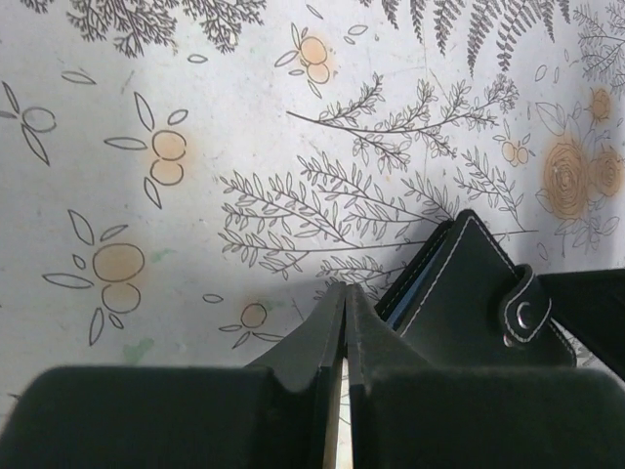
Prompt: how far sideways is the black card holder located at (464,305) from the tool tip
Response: Right by 45 millimetres

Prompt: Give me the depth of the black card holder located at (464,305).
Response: 161 millimetres

